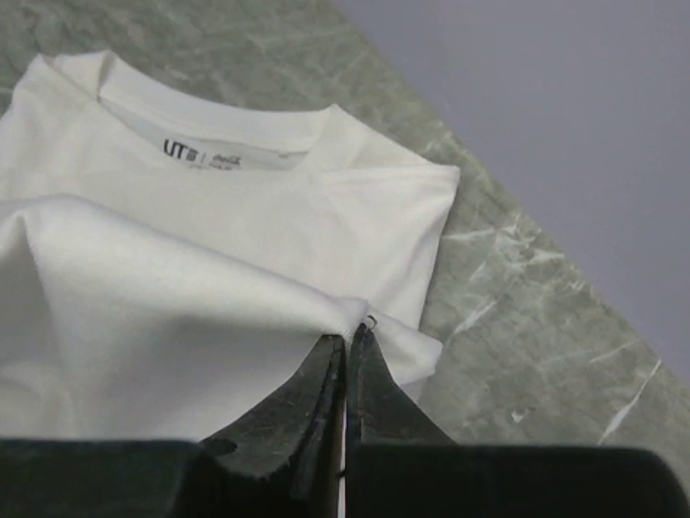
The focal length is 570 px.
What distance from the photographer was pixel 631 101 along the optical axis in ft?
0.844

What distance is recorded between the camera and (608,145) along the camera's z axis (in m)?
0.282

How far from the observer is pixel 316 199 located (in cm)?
34.8

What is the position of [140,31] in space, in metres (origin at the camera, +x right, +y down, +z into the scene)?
(-0.136, -0.152, 0.386)

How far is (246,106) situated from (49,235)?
246 millimetres

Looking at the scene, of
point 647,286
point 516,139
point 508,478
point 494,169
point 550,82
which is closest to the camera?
point 508,478

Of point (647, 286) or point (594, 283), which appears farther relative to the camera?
point (594, 283)

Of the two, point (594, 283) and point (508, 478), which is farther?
point (594, 283)

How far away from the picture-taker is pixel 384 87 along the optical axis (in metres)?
0.385

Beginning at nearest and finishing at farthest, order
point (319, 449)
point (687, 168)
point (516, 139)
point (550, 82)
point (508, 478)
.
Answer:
point (508, 478)
point (319, 449)
point (687, 168)
point (550, 82)
point (516, 139)

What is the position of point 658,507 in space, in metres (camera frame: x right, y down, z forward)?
(0.018, 0.014, 0.031)

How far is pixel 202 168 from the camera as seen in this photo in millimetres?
352

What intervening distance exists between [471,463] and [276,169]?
33.3 centimetres

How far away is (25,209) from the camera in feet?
0.478

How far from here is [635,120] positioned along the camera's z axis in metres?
0.261

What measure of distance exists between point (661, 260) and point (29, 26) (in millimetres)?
413

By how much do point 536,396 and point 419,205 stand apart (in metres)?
0.131

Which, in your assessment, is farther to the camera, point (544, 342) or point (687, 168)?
point (544, 342)

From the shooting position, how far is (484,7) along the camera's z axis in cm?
30.1

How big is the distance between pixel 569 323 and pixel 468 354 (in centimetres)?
6.7

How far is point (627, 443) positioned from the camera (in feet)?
1.017

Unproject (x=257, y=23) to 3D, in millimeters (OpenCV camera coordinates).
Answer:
(-60, -162, 396)

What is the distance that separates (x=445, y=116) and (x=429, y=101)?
15mm
